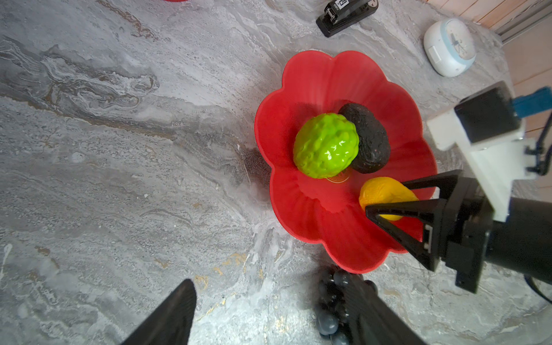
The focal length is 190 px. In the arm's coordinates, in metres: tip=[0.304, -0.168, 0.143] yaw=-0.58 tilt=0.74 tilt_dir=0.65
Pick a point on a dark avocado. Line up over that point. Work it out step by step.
Dark avocado: pixel (371, 140)
Going straight down, the gripper lands at: (234, 253)
Gap right in the picture ≈ 0.149 m
Gap up in the picture ≈ 0.118 m
Picture right, in the arm's axes = (cos(yaw), sin(yaw)) = (cos(-0.58), sin(-0.58)) = (0.836, -0.548)
Picture up, in the arm's axes = (-sin(yaw), cos(yaw)) = (0.548, 0.836)
Move = gap right × picture right + gap up × picture up = 0.149 × (0.836, -0.548) + 0.118 × (0.548, 0.836) = (0.189, 0.017) m
Goal = tip + move = (0.304, -0.168) + (0.189, 0.017) = (0.493, -0.151) m
Length of the move = √(0.189² + 0.017²) = 0.190 m
Lined up before the move (within 0.02 m)? 0.190 ≥ 0.02, so no
